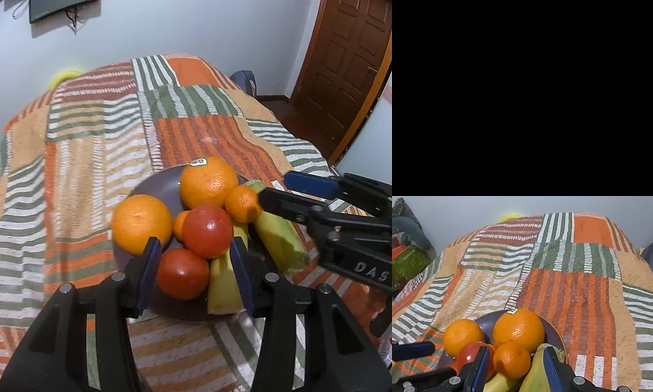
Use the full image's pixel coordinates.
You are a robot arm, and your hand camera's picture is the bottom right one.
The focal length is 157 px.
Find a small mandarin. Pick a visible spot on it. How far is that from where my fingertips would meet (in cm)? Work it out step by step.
Where the fingertips would meet: at (517, 356), depth: about 12.9 cm
Small mandarin: at (511, 359), depth: about 14.2 cm
Forward = object depth - fingertip depth = 14.2 - 12.9 = 1.3 cm
Right of the fingertips: about -0.5 cm
Down from the fingertips: about 0.7 cm
Distance = sqrt(forward^2 + right^2 + down^2) = sqrt(1.3^2 + (-0.5)^2 + 0.7^2) = 1.6 cm
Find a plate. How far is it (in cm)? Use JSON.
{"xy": [554, 334], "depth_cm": 20.1}
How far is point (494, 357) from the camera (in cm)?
15.3
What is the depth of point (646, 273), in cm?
26.8
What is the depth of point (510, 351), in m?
0.145
